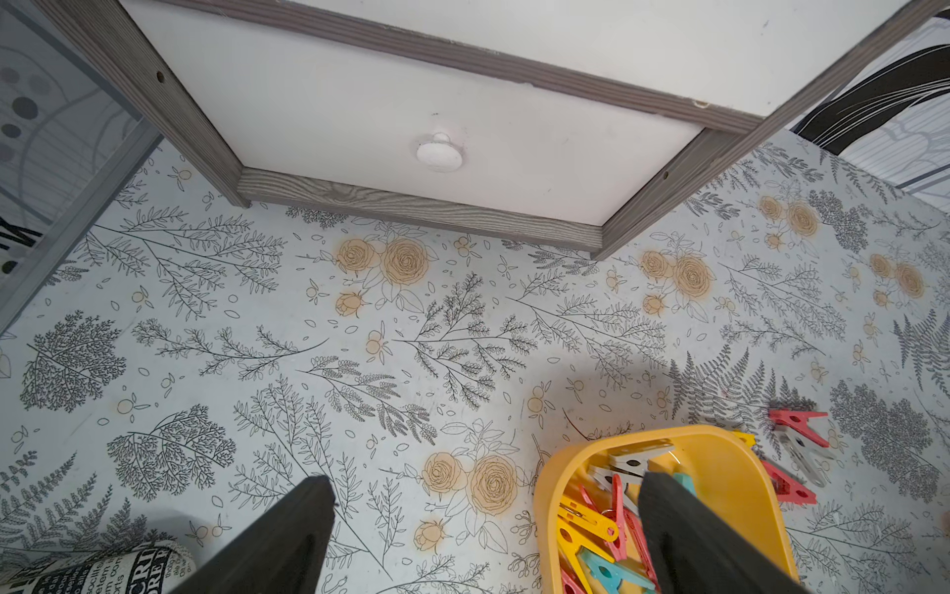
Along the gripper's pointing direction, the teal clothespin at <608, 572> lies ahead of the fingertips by 2.8 in.
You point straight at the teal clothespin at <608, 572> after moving 3.7 in right and 7.5 in down.
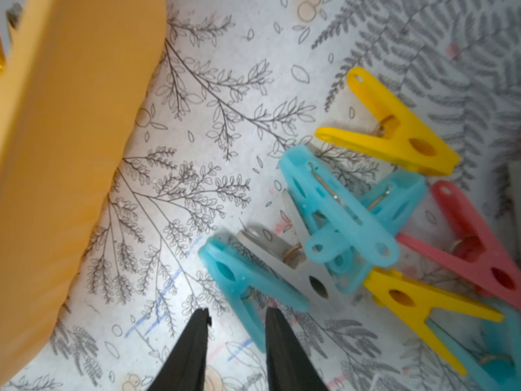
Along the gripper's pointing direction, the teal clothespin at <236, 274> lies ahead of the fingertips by 0.6 in.
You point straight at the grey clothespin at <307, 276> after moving 1.2 in right and 0.6 in up.
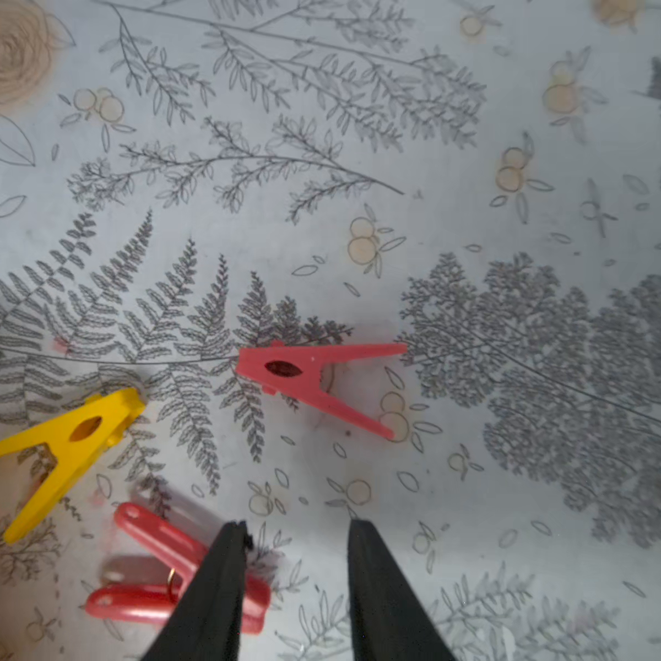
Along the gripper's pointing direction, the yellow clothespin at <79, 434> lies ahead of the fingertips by 1.1 in.
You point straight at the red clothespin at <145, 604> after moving 1.8 in left and 1.3 in down.
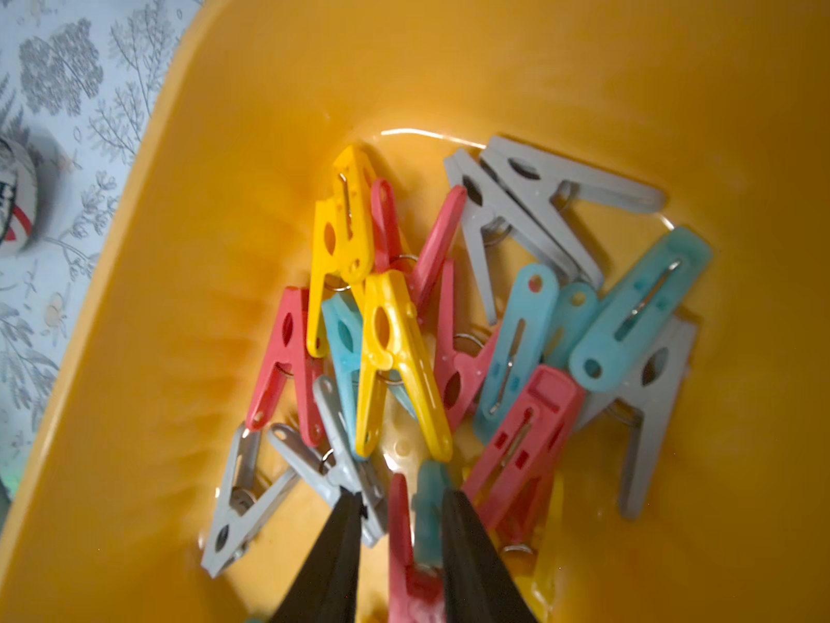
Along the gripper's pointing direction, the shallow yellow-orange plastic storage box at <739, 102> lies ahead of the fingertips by 1.1 in.
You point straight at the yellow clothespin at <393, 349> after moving 0.1 in left and 1.2 in up.
